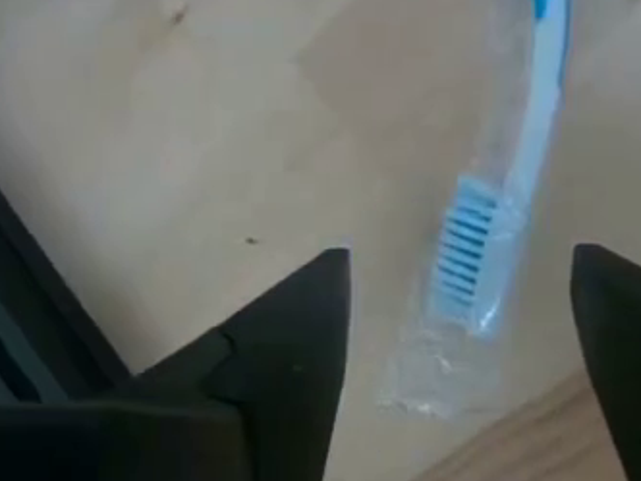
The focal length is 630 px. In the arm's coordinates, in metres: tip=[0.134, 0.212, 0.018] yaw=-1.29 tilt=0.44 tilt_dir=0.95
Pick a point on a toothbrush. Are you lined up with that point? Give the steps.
Toothbrush: pixel (491, 207)
Going straight down, the gripper lands at: (497, 238)
Offset right in the image ≈ -0.001 m
Offset up in the image ≈ 0.008 m
Image right, in the arm's axes = (cos(yaw), sin(yaw)) = (cos(-1.29), sin(-1.29)) = (0.277, -0.961)
Image up, in the arm's axes = (-sin(yaw), cos(yaw)) = (0.961, 0.277)
Move = offset right · image right + offset up · image up = -0.001 · (0.277, -0.961) + 0.008 · (0.961, 0.277) = (0.007, 0.003) m
Target = tip + move = (0.134, 0.212) + (0.007, 0.003) = (0.141, 0.215) m
Distance to move = √(0.007² + 0.003²) = 0.008 m
Lined up (within 0.02 m)? 0.008 < 0.02, so yes
